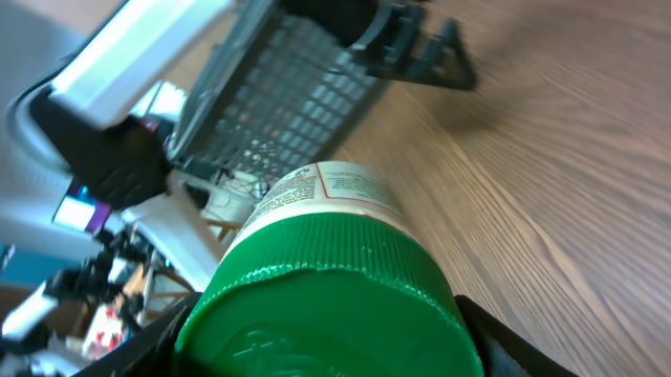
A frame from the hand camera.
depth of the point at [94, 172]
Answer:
~323 millimetres
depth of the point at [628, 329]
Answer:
~265 millimetres
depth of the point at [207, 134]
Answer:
~611 millimetres
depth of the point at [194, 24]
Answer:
~295 millimetres
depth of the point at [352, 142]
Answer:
~679 millimetres
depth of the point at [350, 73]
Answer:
~608 millimetres
